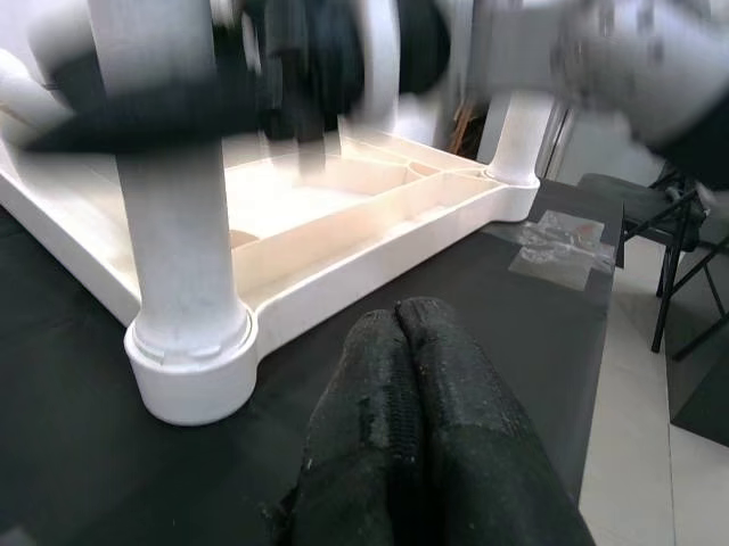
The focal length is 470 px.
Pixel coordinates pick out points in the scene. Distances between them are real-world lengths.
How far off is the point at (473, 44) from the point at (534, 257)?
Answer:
0.275 metres
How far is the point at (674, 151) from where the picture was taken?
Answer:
0.182 metres
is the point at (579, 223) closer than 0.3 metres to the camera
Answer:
No
